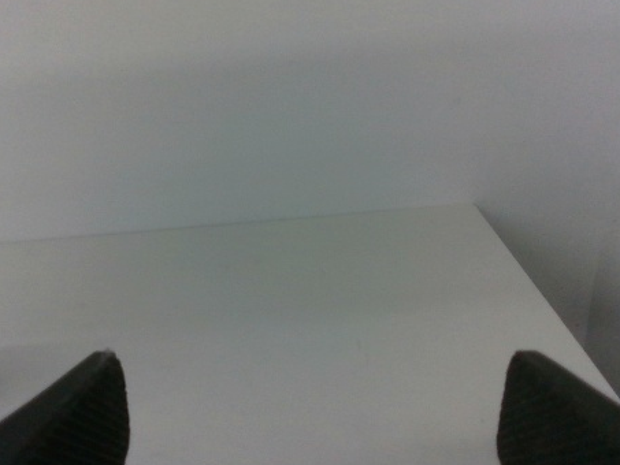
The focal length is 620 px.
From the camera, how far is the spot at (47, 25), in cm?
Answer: Approx. 55.8 cm.
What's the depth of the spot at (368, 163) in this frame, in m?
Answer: Approx. 0.646 m.
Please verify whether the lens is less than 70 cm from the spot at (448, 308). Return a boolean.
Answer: True
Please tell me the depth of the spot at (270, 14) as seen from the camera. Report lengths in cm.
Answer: Approx. 57.4 cm.
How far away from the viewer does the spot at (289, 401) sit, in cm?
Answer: Approx. 39.8 cm.
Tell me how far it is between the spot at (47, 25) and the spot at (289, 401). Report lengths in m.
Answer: Approx. 0.408 m.
